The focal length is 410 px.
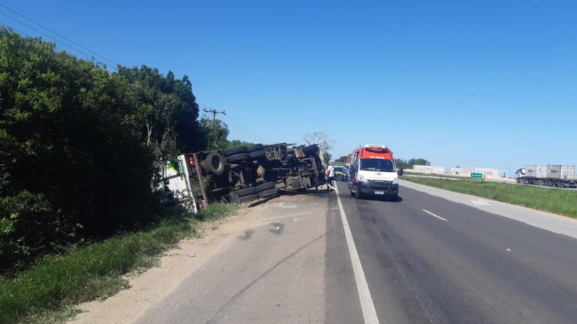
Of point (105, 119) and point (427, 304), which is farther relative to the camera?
point (105, 119)

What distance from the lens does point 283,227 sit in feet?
39.3

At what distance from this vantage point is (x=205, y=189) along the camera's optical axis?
15.5 metres

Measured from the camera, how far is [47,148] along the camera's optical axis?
739 centimetres

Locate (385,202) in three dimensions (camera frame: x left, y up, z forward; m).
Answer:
(-4.75, -2.01, 20.21)

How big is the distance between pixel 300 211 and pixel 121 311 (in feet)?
36.3

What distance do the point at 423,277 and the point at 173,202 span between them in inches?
399

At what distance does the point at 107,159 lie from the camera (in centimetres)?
966

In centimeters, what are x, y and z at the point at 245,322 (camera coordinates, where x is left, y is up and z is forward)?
(50, -187, 480)

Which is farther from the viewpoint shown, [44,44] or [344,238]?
[344,238]

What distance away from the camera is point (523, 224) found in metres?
14.5

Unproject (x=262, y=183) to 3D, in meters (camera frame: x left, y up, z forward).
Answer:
(1.20, -0.98, 19.08)

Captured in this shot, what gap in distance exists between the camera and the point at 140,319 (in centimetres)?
492

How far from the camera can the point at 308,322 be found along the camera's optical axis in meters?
4.81

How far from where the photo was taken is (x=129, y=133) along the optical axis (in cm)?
1042

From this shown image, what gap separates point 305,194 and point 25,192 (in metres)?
16.8

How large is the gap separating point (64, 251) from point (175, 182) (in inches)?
297

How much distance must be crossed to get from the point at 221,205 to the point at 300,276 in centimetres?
898

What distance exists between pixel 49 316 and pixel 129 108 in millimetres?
6581

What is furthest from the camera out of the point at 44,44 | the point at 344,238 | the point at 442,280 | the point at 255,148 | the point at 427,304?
the point at 255,148

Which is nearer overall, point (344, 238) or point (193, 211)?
point (344, 238)

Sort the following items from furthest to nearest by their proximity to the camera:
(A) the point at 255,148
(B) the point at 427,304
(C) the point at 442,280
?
(A) the point at 255,148 → (C) the point at 442,280 → (B) the point at 427,304

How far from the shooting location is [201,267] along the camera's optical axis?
289 inches
